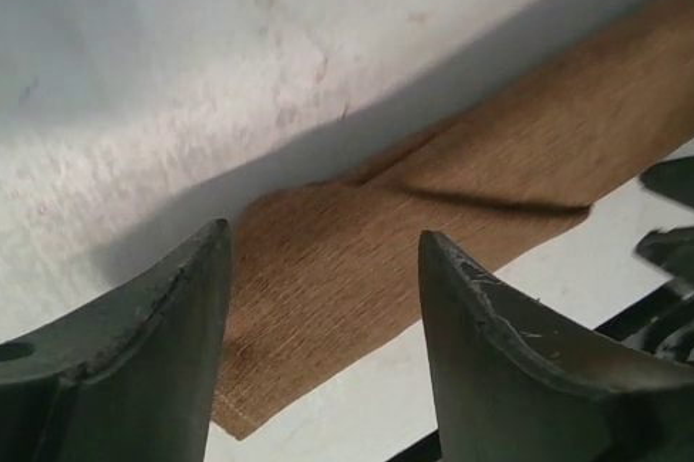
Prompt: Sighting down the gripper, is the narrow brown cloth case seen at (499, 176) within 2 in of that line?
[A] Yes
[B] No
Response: B

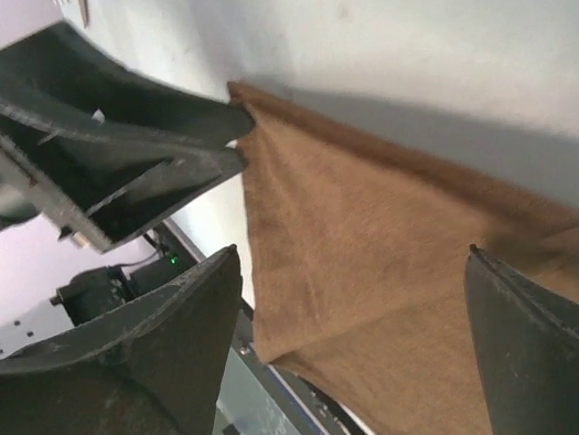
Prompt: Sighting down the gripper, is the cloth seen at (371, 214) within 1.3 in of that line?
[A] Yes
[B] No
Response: B

